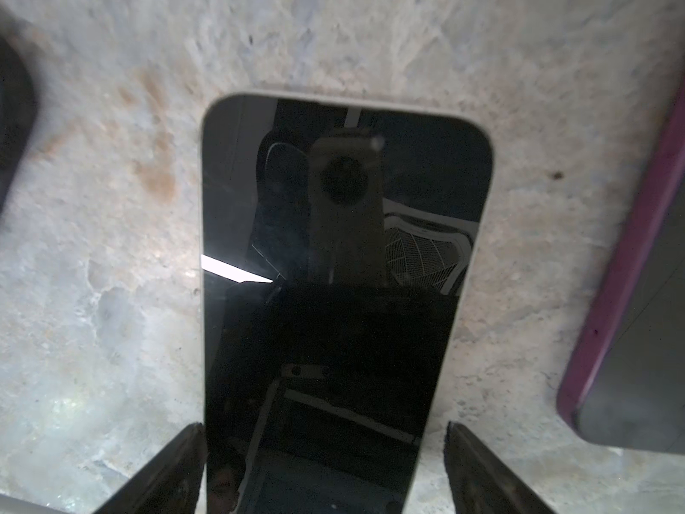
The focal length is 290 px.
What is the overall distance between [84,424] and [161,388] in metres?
0.036

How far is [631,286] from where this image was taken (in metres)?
0.082

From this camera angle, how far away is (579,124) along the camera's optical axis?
0.080m

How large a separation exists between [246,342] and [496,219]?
3.23 inches

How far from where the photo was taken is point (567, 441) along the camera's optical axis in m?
0.102

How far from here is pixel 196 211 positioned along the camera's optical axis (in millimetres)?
80

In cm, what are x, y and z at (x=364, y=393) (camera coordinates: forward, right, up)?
(9.5, 0.7, -4.3)

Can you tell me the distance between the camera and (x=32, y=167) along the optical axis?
76mm

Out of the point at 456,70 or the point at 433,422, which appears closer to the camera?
the point at 456,70

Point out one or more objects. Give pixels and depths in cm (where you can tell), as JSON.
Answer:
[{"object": "purple-cased phone", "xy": [679, 312]}, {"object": "marble table", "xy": [78, 223], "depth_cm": 8.0}]

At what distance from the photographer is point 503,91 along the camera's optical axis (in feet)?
0.256

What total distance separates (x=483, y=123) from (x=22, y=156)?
0.411 feet

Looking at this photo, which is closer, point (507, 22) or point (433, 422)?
point (507, 22)

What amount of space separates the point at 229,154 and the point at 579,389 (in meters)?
0.121

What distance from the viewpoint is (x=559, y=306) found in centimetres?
9.1

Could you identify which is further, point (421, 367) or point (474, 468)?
point (421, 367)

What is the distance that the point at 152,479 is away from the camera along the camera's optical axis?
6.2 centimetres

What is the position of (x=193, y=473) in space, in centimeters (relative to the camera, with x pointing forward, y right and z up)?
(7.6, -4.3, -5.9)
